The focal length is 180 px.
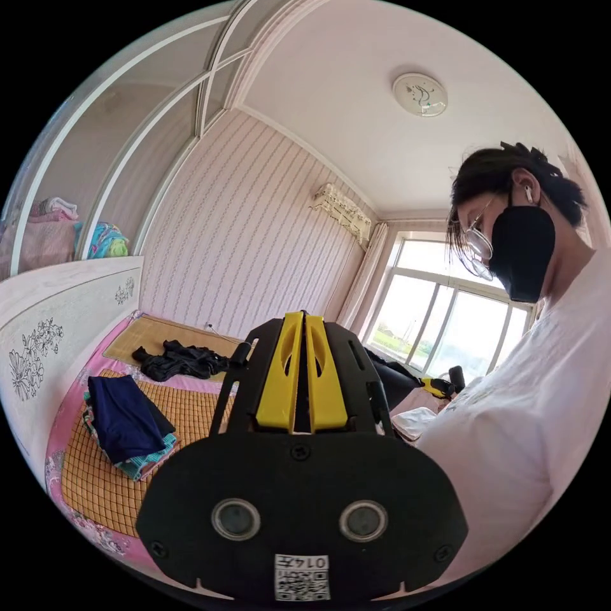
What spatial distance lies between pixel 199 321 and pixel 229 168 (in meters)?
2.032

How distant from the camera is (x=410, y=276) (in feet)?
9.357

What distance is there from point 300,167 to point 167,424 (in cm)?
315.4

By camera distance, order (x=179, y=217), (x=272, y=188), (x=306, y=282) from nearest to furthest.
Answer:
(x=179, y=217) → (x=272, y=188) → (x=306, y=282)

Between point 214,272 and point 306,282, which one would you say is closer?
point 214,272

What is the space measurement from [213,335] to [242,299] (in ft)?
2.087

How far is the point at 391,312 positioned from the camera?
2.948 metres

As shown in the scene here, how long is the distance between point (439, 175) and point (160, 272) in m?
3.753

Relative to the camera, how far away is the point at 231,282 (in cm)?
225.3

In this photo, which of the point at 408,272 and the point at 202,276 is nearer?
the point at 202,276

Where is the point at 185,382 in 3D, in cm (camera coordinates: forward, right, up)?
(111.2, -93.2, -54.1)

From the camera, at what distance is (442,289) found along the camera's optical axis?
238.1cm

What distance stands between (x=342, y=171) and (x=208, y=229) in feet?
7.480

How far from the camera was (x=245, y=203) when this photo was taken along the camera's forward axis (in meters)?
2.016

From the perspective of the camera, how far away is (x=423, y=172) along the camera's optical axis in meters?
1.678

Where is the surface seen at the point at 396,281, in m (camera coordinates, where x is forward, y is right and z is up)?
(3.054, 1.625, 0.546)

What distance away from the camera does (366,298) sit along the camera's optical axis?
3173mm

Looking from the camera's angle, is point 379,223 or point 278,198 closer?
point 278,198

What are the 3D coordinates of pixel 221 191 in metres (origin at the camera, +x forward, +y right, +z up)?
(1.791, -1.091, 1.496)

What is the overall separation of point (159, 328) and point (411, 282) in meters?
3.717

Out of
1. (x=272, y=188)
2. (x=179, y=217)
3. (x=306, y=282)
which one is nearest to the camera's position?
(x=179, y=217)

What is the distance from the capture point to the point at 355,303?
3130 millimetres

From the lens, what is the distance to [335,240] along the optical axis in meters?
2.924
